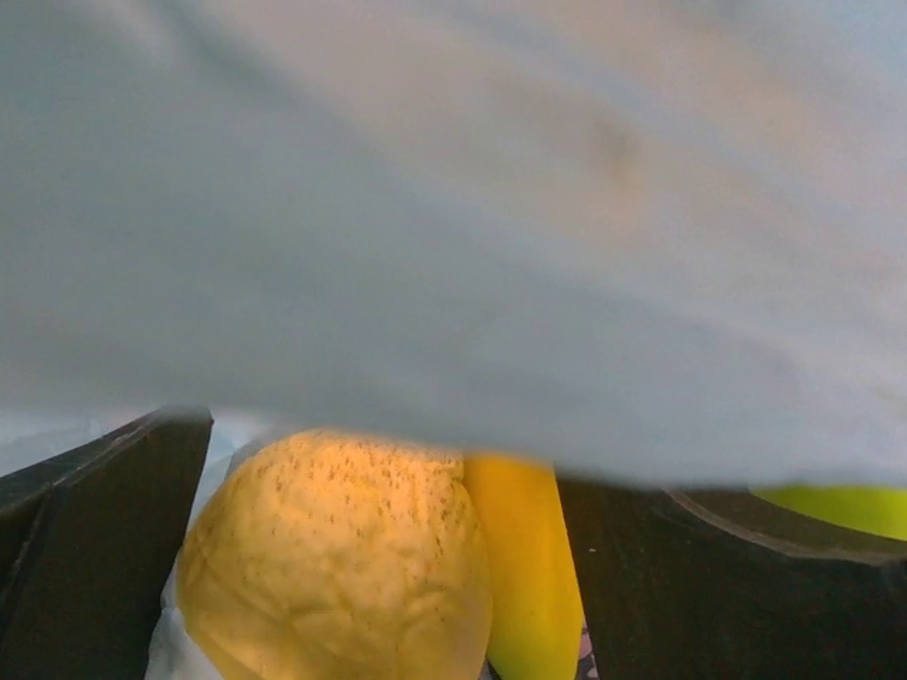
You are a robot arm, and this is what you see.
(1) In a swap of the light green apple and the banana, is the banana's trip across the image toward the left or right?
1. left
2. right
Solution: 2.
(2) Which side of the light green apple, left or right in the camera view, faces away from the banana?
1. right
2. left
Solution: 1.
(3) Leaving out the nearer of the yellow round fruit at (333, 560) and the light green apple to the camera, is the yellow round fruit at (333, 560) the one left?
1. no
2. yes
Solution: 1.
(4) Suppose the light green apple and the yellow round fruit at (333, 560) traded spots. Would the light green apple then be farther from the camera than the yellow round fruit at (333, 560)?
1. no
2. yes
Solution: 1.
